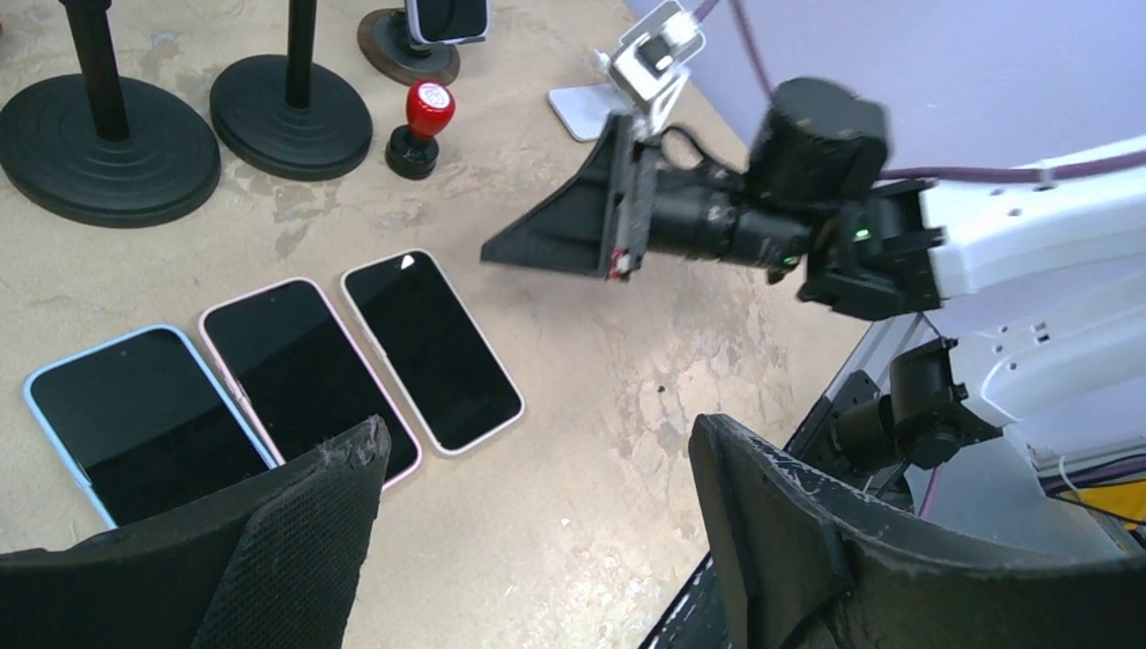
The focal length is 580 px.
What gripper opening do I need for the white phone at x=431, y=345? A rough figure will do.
7 centimeters

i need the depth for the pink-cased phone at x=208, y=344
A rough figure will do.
34 centimeters

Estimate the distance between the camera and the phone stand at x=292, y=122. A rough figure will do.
42 centimeters

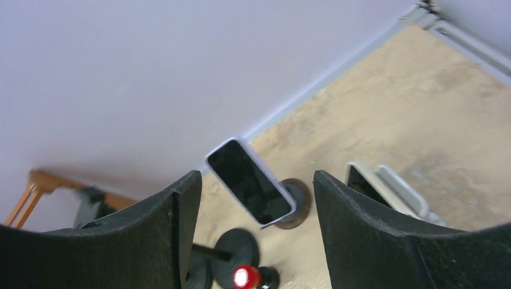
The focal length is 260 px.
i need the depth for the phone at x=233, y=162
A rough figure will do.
39 centimeters

